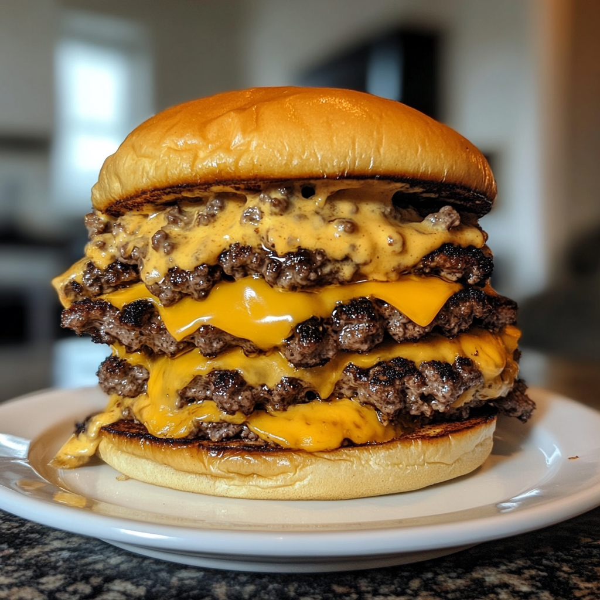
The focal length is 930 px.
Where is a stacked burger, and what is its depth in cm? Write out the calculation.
Pixel: (295, 300)
Edges: (57, 278), (514, 325)
Size in the image = sqrt((514 - 57)**2 + (325 - 278)**2) = 459 px
True size ~ 12.8 cm
Depth = focal length * true size / size in the image = 930 * 12.8 / 459 = 25.9 cm
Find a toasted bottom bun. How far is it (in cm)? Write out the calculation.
Pixel: (299, 464)
Edges: (110, 464), (485, 458)
Size in the image = sqrt((485 - 110)**2 + (464 - 458)**2) = 375 px
True size ~ 10.2 cm
Depth = focal length * true size / size in the image = 930 * 10.2 / 375 = 25.3 cm
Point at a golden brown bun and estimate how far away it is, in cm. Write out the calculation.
Pixel: (290, 147)
Edges: (106, 159), (476, 147)
Size in the image = sqrt((476 - 106)**2 + (159 - 147)**2) = 370 px
True size ~ 10.1 cm
Depth = focal length * true size / size in the image = 930 * 10.1 / 370 = 25.4 cm
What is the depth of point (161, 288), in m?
0.261
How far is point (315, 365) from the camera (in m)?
0.255
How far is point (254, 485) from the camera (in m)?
0.251
